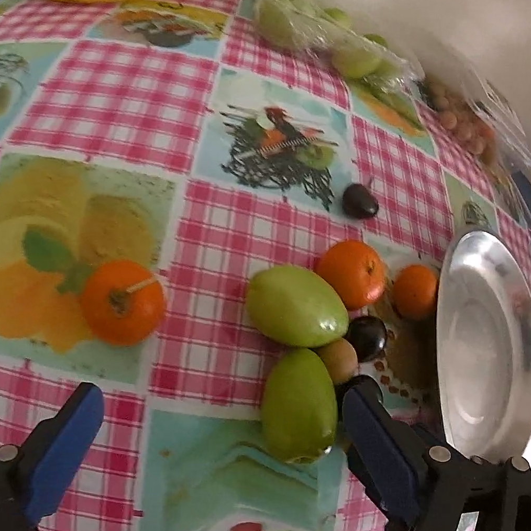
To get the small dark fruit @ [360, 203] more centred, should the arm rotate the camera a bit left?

no

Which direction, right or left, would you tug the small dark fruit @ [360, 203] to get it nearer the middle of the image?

left

